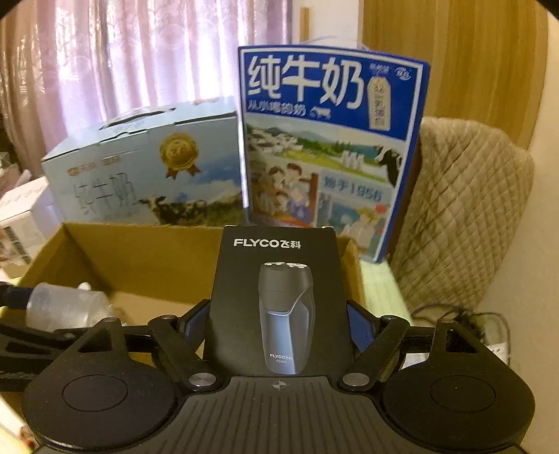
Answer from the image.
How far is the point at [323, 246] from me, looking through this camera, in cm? Around 14.4 cm.
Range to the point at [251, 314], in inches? Somewhere near 4.6 in.
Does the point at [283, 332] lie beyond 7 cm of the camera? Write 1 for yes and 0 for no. 1
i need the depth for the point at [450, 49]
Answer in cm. The point at [450, 49] sits about 27.2 cm away.
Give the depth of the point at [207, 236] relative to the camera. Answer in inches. Around 9.0 in.
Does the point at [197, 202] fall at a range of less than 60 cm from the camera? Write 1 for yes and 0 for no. 1
